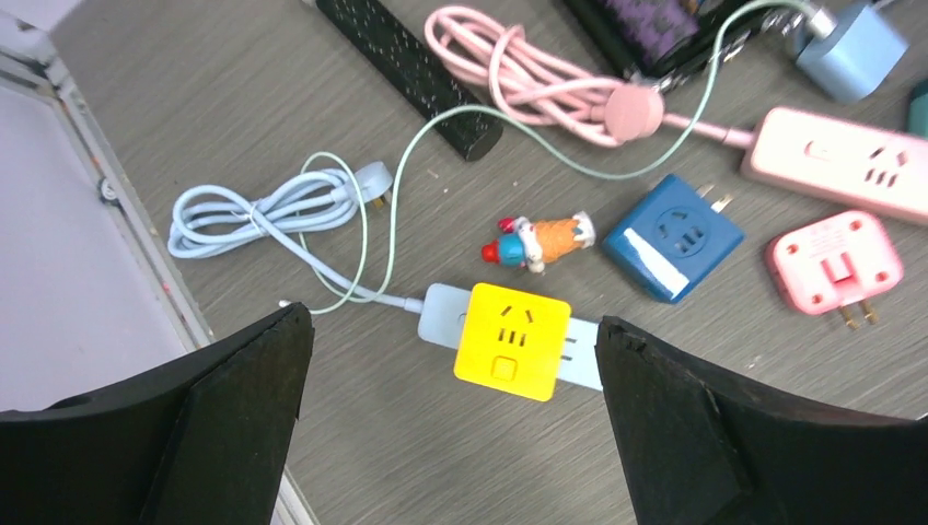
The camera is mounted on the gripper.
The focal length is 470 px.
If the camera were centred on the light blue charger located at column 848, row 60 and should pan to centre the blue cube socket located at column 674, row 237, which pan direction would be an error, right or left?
Right
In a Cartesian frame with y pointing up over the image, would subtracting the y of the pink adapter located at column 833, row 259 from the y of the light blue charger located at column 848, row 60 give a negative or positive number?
Positive
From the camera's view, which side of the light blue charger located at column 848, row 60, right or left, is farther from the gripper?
Right
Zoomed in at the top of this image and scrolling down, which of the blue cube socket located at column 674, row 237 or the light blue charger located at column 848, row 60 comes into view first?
The light blue charger
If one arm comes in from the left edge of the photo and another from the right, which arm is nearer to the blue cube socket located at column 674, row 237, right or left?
Right
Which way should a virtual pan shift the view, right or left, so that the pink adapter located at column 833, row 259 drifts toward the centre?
Right
